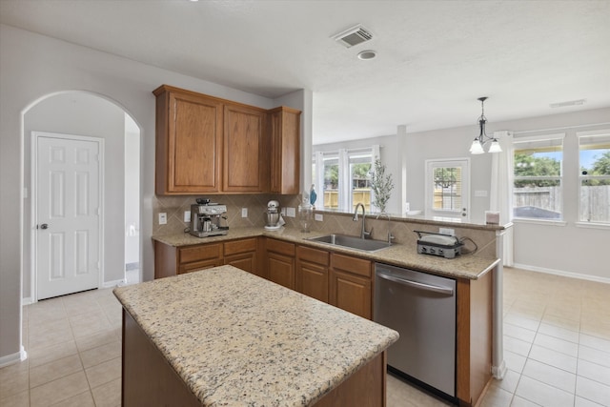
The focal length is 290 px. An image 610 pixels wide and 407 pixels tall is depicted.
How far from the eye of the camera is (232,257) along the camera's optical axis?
9.99ft

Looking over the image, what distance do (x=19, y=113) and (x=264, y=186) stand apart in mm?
2288

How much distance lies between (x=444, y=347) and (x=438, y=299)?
0.31 m

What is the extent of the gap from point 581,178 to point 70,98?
7.43 metres

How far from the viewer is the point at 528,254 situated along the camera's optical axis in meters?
5.07

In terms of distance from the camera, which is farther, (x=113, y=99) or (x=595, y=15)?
(x=113, y=99)

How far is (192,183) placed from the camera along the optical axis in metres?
3.02

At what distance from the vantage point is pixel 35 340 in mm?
2676

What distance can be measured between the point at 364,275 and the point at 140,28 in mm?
2623

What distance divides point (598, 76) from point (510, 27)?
6.18 feet

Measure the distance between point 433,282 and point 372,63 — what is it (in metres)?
2.14

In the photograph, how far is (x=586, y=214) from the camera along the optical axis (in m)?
4.55

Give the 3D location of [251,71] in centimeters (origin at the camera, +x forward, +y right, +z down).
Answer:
(309, -57, -139)

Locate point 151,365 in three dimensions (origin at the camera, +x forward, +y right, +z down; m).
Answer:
(1.16, -0.61, 0.64)

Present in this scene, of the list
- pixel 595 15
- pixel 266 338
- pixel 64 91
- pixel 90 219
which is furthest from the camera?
pixel 90 219

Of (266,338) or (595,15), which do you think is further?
(595,15)

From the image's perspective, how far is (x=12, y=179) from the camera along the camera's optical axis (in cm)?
231

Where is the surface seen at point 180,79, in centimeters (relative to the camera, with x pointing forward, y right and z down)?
(318, -135, -134)

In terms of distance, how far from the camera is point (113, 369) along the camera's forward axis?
229 cm

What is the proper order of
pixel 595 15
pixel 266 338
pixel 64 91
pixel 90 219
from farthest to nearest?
pixel 90 219, pixel 64 91, pixel 595 15, pixel 266 338

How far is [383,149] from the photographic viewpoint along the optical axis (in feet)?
23.3

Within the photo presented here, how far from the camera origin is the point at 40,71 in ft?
7.89
